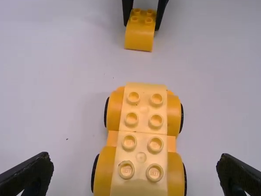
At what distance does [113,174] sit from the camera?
0.319 feet

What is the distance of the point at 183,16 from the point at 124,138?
0.205 m

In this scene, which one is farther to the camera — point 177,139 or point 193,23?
point 193,23

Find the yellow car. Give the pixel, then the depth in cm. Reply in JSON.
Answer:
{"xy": [140, 145], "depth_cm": 10.5}

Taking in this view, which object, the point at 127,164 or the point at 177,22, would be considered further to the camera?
the point at 177,22

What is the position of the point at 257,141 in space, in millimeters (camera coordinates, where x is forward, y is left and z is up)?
(145, -111, -38)

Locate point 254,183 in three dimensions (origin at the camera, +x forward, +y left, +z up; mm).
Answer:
(66, -49, -34)

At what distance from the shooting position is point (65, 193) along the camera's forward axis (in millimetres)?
126

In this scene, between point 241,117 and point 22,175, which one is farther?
point 241,117

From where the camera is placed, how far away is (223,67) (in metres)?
0.189

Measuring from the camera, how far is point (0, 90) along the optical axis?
173mm

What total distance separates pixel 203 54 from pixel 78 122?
156 millimetres

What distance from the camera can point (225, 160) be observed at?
3.37 inches

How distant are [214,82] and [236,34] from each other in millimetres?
91

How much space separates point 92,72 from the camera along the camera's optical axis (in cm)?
18.5

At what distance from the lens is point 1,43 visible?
0.687ft

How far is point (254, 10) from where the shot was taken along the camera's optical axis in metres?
0.243

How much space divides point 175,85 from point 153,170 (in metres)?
0.101
